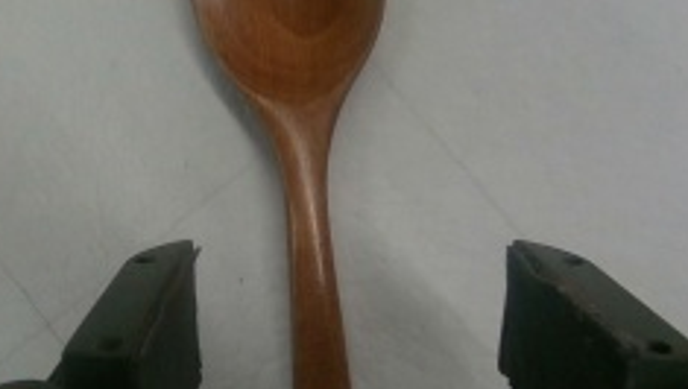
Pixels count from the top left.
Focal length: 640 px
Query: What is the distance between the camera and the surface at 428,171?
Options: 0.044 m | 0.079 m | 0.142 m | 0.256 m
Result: 0.142 m
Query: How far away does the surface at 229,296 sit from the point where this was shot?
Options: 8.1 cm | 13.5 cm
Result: 13.5 cm
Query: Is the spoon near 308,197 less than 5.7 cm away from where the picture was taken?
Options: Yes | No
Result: No
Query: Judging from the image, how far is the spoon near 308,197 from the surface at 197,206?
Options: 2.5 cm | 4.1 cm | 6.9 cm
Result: 2.5 cm
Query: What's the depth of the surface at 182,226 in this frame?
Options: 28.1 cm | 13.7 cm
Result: 13.7 cm
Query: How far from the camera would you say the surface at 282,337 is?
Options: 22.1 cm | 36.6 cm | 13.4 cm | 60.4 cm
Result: 13.4 cm
